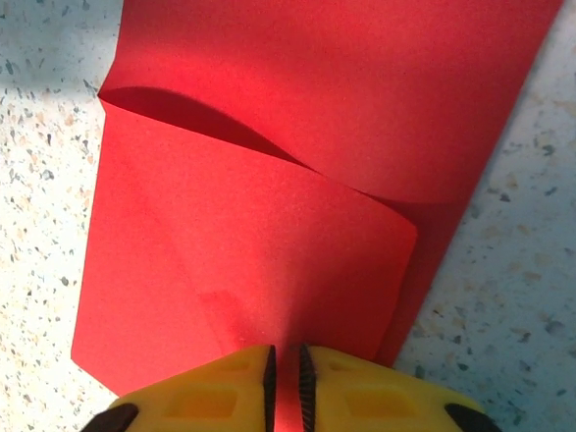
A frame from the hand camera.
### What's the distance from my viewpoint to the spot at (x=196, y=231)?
The distance between the lens and the spot at (x=196, y=231) is 10.2 cm.

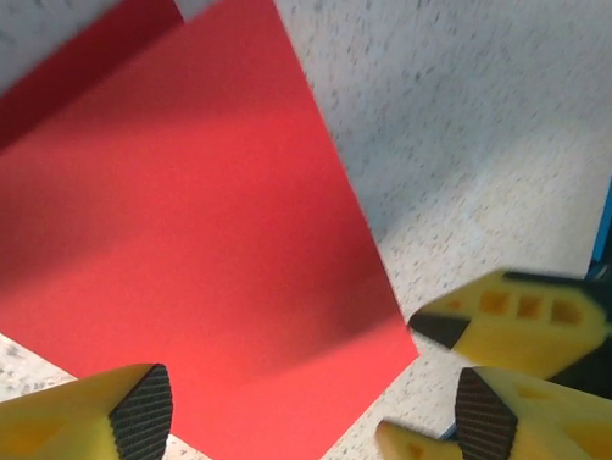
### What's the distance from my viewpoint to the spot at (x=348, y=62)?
The distance between the lens and the spot at (x=348, y=62) is 18.7 cm.

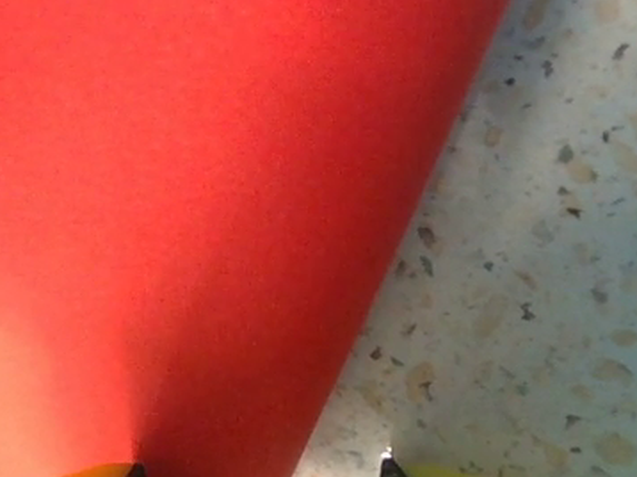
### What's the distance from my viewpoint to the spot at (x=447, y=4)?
The distance between the lens and the spot at (x=447, y=4) is 7.7 cm.

